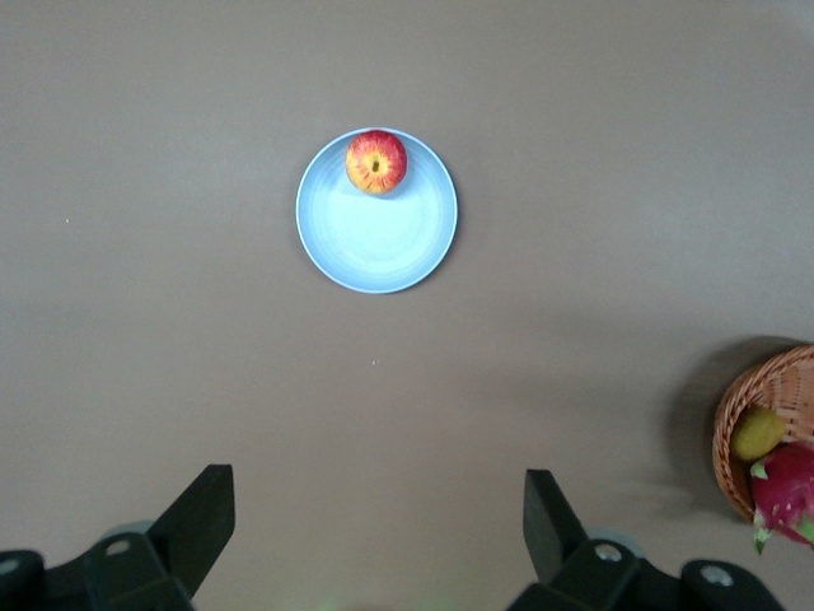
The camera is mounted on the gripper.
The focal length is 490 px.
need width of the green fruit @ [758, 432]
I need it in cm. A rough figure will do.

It measures about 7 centimeters.

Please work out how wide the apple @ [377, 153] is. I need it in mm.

I'd put it at 69 millimeters.

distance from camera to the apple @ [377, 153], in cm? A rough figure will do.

Somewhere near 56 centimeters.

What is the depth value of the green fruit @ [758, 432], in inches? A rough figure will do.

22 inches.

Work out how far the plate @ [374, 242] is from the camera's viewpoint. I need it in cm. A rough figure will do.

About 62 centimeters.

